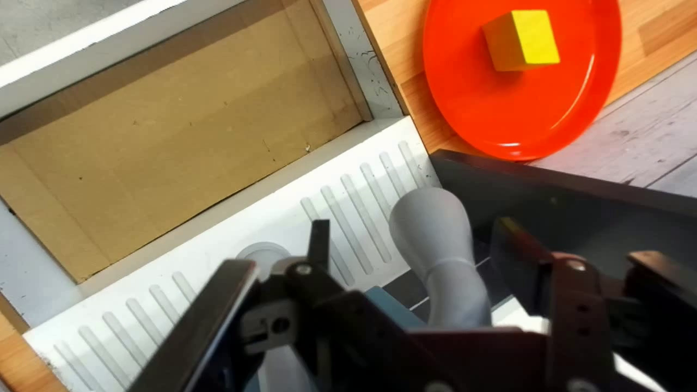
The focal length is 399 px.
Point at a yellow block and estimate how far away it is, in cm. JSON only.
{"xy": [522, 40], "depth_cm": 27.4}
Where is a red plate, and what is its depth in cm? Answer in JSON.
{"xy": [522, 119], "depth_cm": 33.1}
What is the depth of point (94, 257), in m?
0.378
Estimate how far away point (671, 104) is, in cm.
30.8
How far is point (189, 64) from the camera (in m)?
0.363
